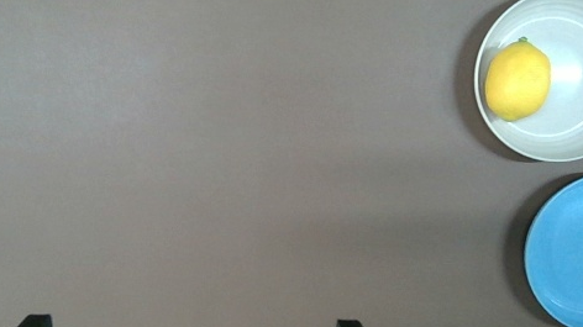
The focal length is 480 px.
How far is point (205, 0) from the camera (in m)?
0.567
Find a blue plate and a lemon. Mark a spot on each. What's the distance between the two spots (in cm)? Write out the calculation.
Blue plate: at (571, 242), depth ~ 57.6 cm
Lemon: at (519, 73), depth ~ 50.1 cm
Difference in the image plane ~ 22.0 cm
Depth difference = 57.6 - 50.1 = 7.5 cm
Straight-line distance = sqrt(difference in the image plane**2 + depth difference**2) = sqrt(22.0**2 + 7.5**2) = 23.2 cm
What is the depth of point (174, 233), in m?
0.593
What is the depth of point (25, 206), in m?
0.594
